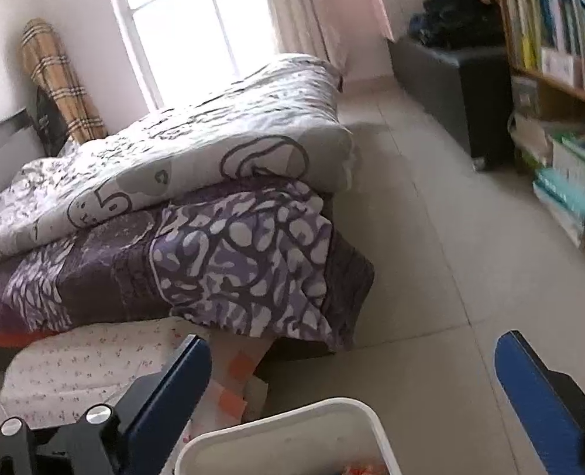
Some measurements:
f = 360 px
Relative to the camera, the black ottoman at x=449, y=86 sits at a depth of 99.1 centimetres.
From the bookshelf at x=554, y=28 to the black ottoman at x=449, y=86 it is 43.7 centimetres.
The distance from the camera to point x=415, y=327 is 68.3 centimetres.
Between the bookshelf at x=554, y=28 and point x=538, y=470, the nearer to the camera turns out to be point x=538, y=470.
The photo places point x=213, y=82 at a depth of 244.2 centimetres.
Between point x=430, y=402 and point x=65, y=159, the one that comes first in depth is point x=430, y=402.
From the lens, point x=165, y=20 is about 218.5 centimetres away.
